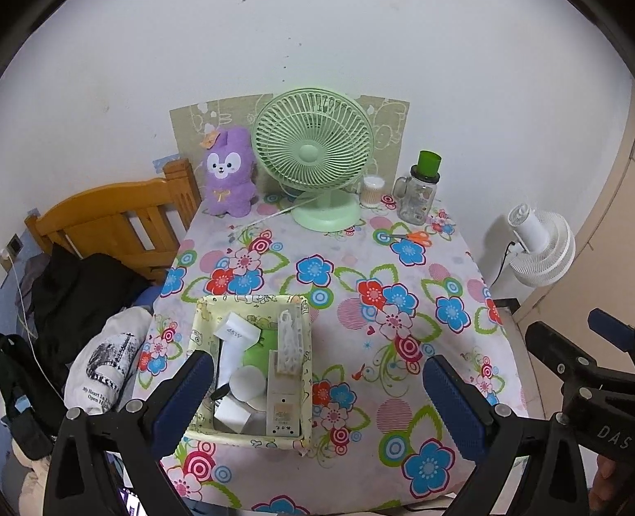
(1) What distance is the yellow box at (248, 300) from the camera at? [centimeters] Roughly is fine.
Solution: 34 centimeters
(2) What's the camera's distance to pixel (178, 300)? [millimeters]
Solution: 444 millimeters
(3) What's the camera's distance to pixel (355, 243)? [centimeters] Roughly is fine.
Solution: 56 centimeters
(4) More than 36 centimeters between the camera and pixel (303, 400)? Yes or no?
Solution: no
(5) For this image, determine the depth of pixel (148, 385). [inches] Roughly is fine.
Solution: 13 inches
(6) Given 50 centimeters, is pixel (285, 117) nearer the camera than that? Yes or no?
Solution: yes
